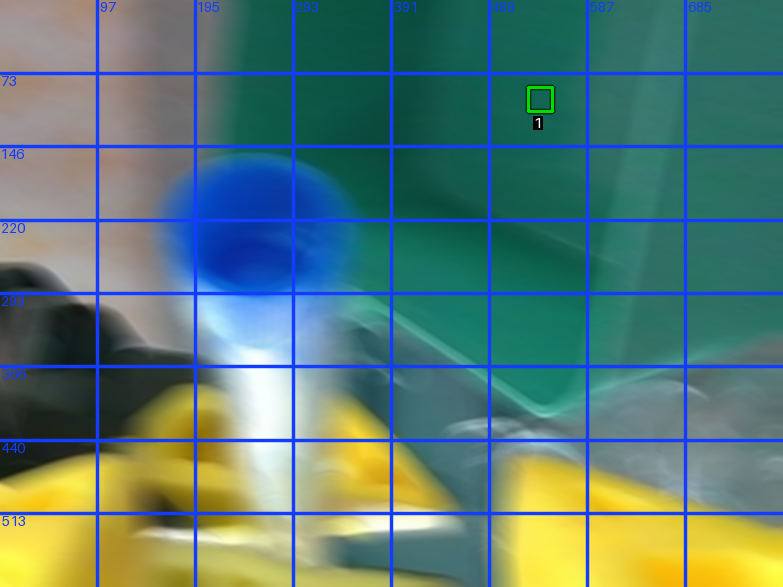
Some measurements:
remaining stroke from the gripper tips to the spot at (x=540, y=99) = 12.0 inches
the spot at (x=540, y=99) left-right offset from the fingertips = 3.8 inches to the right
